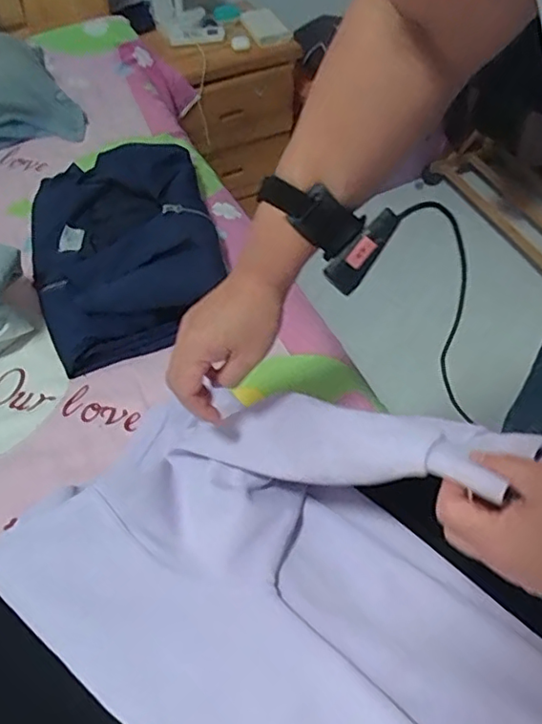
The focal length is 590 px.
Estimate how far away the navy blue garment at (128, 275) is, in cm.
84.9
